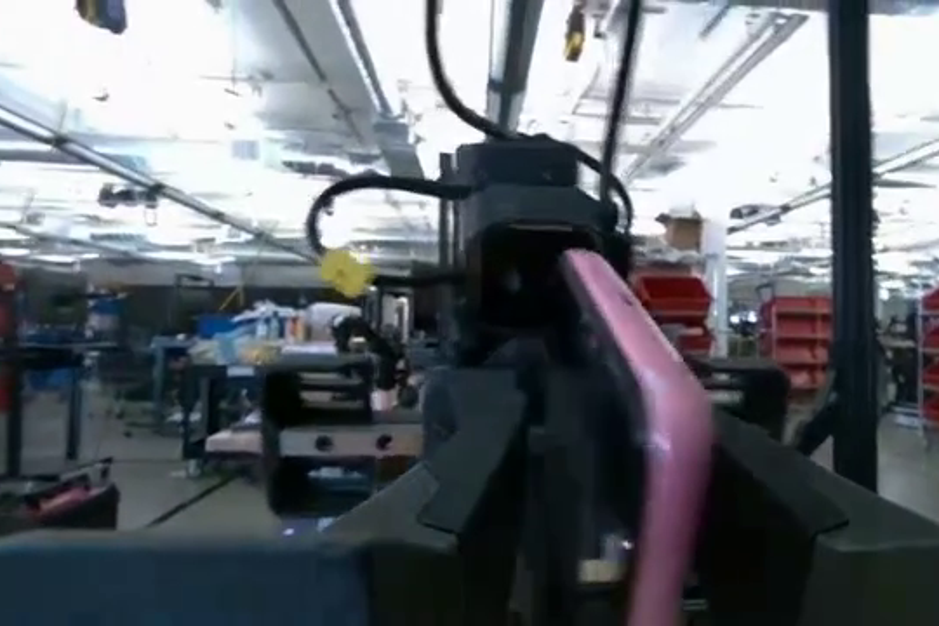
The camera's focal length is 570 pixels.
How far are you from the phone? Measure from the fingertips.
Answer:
The phone is 2.6 centimetres away.
